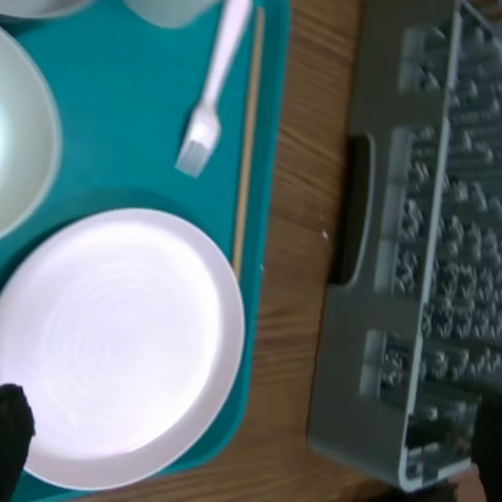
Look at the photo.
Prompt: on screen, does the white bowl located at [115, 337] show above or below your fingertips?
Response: above

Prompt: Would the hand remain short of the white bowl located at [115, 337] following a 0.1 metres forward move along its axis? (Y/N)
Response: Y

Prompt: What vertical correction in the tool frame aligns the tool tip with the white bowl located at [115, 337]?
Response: down by 0.127 metres

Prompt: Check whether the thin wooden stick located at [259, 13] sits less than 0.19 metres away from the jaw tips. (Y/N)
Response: N

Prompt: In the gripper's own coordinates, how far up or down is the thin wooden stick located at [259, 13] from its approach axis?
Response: up by 0.074 metres

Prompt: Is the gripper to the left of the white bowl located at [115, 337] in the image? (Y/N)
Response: N

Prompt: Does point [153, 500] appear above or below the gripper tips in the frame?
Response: below

